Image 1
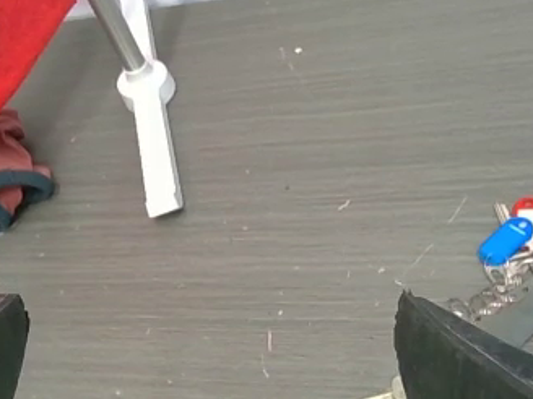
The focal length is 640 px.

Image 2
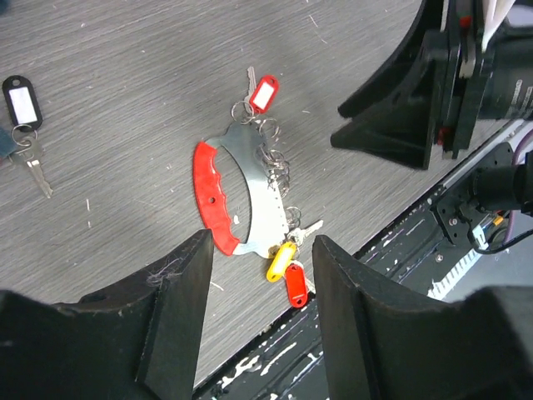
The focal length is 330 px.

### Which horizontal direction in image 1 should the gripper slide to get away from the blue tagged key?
left

